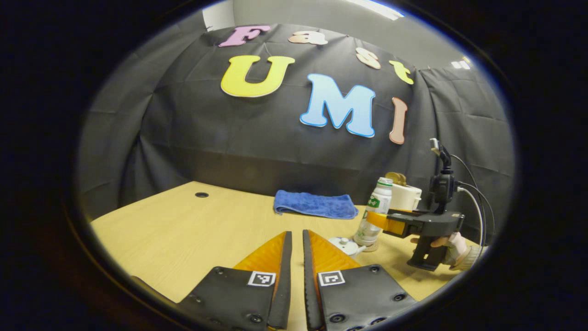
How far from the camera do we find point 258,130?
0.604 m

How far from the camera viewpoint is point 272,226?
1.316 ft

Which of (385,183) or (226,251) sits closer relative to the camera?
(226,251)

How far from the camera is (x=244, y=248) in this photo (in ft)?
0.884

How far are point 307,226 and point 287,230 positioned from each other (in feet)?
0.245

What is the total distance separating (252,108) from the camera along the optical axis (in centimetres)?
58.7

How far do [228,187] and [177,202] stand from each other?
28.8 centimetres

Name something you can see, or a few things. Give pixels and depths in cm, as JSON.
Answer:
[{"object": "teapot", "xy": [343, 245], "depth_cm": 21.7}, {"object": "table", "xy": [183, 230], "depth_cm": 25.9}]

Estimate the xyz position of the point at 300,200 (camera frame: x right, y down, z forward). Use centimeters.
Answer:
(2.3, 15.1, 57.1)

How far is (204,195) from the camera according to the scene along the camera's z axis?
1.657 feet

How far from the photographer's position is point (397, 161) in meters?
0.662

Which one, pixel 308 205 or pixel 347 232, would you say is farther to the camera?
pixel 308 205

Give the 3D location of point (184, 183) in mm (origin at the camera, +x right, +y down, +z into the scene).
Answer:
(-582, 96, 608)

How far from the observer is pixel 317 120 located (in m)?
0.623

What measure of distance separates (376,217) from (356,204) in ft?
1.512

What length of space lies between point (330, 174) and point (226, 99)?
62.7cm

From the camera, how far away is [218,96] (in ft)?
1.768

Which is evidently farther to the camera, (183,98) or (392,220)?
(183,98)
